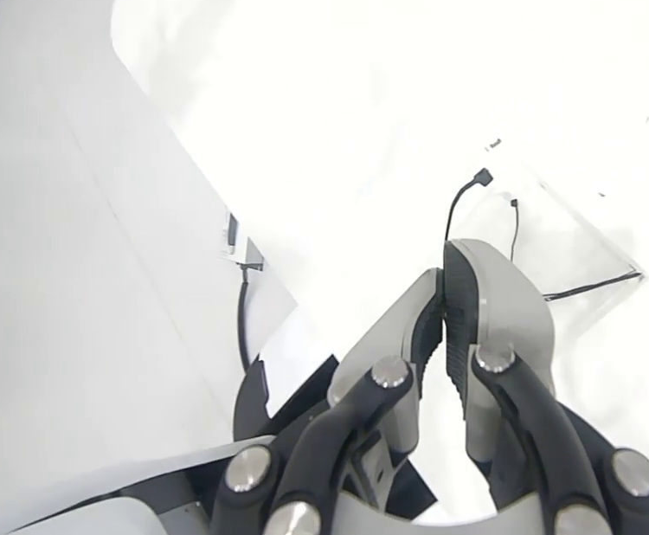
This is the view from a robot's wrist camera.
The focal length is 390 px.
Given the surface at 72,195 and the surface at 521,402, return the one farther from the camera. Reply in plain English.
For the surface at 72,195 versus the surface at 521,402, the deeper object is the surface at 72,195.

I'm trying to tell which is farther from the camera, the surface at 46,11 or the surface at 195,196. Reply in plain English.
Checking the surface at 46,11 against the surface at 195,196, the farther from the camera turns out to be the surface at 46,11.

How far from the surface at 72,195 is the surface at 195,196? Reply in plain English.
distance from the surface at 195,196 to the surface at 72,195 is roughly 89 cm

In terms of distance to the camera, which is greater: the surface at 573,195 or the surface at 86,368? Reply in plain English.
Between the surface at 573,195 and the surface at 86,368, the one lying at greater depth is the surface at 86,368.

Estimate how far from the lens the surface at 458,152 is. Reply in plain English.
The camera's distance to the surface at 458,152 comes out to 25 cm.

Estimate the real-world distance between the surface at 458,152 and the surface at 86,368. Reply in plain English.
Measured point to point, the surface at 458,152 and the surface at 86,368 are 226 cm apart.

